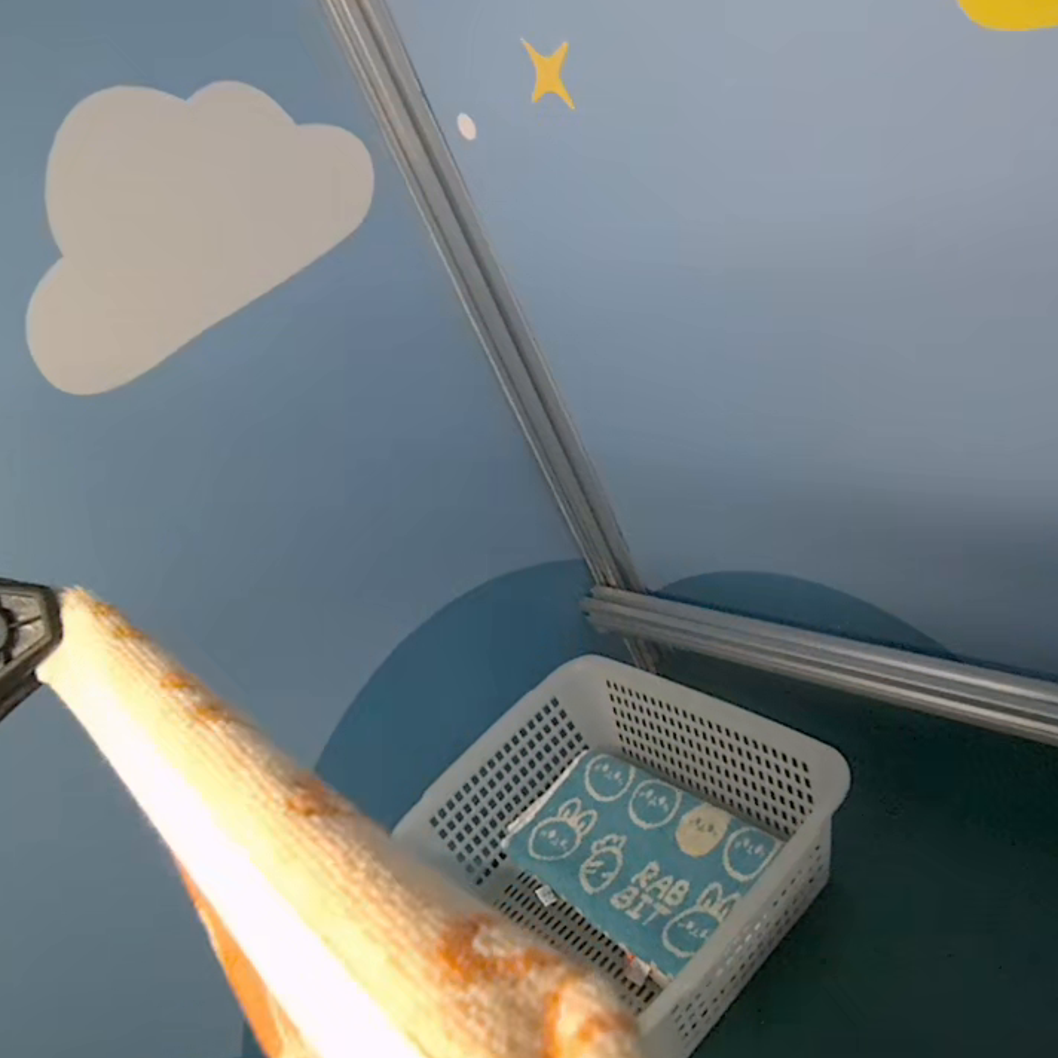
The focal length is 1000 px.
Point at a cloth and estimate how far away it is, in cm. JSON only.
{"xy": [627, 847], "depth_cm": 85.2}
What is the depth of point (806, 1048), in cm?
69.7
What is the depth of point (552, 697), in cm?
95.3
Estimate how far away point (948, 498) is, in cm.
70.4
